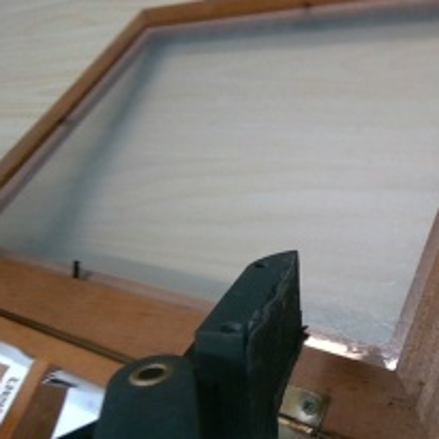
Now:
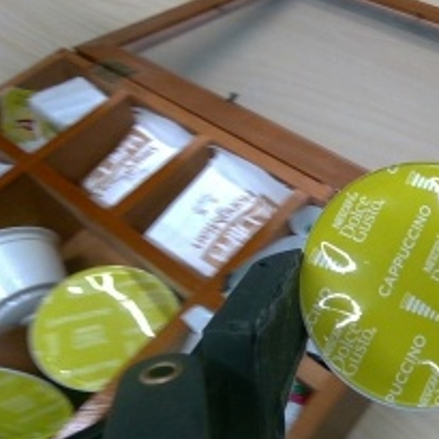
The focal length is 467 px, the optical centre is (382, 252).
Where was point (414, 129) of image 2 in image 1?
[356, 174]
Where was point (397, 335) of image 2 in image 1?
out of view
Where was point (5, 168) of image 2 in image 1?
out of view
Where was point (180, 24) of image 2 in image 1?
[24, 167]
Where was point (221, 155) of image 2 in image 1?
[72, 380]
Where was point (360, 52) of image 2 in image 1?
[257, 90]
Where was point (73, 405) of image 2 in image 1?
out of view
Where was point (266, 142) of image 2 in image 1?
[122, 335]
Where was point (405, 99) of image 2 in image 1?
[331, 132]
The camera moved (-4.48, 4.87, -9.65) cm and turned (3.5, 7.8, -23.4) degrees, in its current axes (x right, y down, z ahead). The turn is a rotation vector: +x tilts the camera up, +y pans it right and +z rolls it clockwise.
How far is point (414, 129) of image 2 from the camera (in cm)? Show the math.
Match in image 1: (356, 174)
Lens distortion: small
Corrected for the turn = (356, 174) rotated by (-3.5, -7.8, 23.4) degrees = (321, 185)
Shift in x = 321 - 414 = -93 px
Pixels from centre = 321 - 382 = -61 px
Depth = (focal length × move right - pixels from centre × move ahead) / shift = (467 × (-4.48) - (-61) × (-9.65)) / (-93) = (-2092.16 - 588.65) / (-93) = -2680.81 / (-93) = 28.8 cm
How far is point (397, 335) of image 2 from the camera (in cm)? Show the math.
Match in image 1: out of view, so can't triangulate
Depth ≈ 8.9 cm
